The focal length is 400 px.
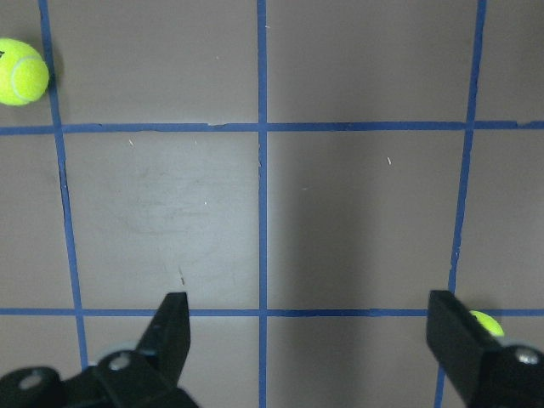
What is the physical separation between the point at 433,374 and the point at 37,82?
0.601 m

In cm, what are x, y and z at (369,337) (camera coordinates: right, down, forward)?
(12.0, 17.9, 52.5)

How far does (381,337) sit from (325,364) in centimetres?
8.3

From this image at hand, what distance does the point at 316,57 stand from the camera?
0.447m

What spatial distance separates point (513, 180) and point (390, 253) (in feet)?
0.559

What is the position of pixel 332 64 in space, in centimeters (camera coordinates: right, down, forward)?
(6.1, -15.6, 44.8)

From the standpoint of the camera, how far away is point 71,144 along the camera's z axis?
1.544ft

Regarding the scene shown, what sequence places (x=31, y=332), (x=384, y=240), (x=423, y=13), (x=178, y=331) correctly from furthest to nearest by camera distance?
1. (x=31, y=332)
2. (x=384, y=240)
3. (x=423, y=13)
4. (x=178, y=331)

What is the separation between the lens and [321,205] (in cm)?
48.5

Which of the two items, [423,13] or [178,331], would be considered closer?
[178,331]

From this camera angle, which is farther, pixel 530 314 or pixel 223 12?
pixel 530 314

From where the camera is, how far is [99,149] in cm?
47.1

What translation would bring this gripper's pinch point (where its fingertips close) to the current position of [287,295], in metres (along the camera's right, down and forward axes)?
(0.000, 0.081, 0.353)

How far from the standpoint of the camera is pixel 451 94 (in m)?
0.455

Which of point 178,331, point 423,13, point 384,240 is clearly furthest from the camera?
point 384,240

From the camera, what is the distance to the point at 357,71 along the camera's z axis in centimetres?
45.0

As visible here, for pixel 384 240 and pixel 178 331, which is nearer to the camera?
pixel 178 331

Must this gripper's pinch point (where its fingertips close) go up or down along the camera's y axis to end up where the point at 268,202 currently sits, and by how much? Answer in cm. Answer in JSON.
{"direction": "up", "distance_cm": 3.8}

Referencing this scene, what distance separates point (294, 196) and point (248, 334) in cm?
19.5

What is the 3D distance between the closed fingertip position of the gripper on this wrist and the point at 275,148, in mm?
328

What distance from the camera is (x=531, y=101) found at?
0.456 metres

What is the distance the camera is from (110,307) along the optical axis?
51.7cm

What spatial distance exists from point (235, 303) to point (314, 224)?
0.478 ft

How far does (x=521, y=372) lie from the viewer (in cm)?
9.2

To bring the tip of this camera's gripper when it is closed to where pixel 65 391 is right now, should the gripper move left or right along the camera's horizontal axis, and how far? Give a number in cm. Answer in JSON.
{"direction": "left", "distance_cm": 6.3}

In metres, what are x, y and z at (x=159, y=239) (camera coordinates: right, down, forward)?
(-0.149, 0.046, 0.496)

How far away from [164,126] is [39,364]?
1.217 feet
